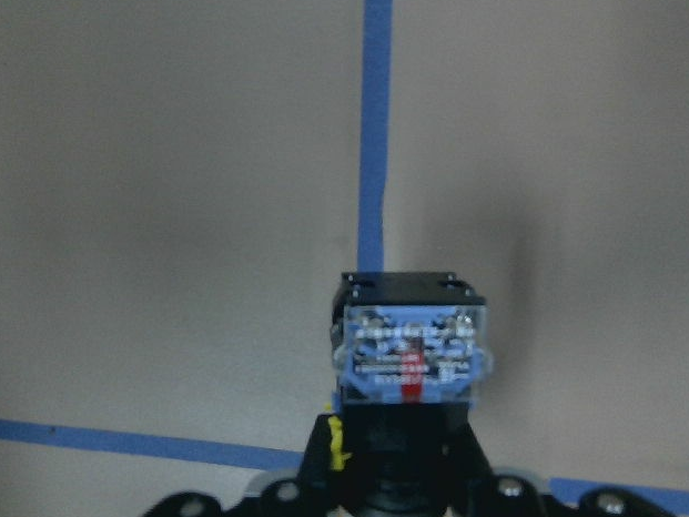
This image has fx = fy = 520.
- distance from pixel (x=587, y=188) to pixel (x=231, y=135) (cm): 13
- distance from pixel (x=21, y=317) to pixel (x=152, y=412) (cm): 7
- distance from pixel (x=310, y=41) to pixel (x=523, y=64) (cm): 7
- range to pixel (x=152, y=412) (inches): 9
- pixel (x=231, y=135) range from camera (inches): 8
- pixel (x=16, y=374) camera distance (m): 0.23
